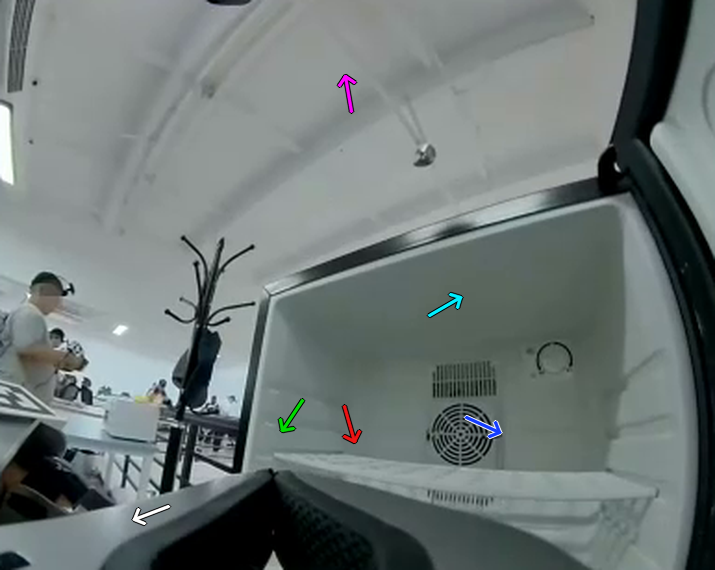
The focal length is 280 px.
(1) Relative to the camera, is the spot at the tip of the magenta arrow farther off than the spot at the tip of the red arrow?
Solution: Yes
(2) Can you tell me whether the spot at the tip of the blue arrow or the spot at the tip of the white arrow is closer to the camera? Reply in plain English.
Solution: The spot at the tip of the white arrow, I think.
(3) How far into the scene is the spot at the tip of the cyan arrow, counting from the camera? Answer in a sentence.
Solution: The camera is 32.6 centimetres from the spot at the tip of the cyan arrow.
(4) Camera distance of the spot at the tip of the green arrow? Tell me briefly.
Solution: Close to 31.4 centimetres.
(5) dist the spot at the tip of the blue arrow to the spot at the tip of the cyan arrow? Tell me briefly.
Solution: Approximately 18.9 centimetres.
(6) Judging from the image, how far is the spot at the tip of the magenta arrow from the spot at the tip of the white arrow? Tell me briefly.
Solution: 253.5 centimetres
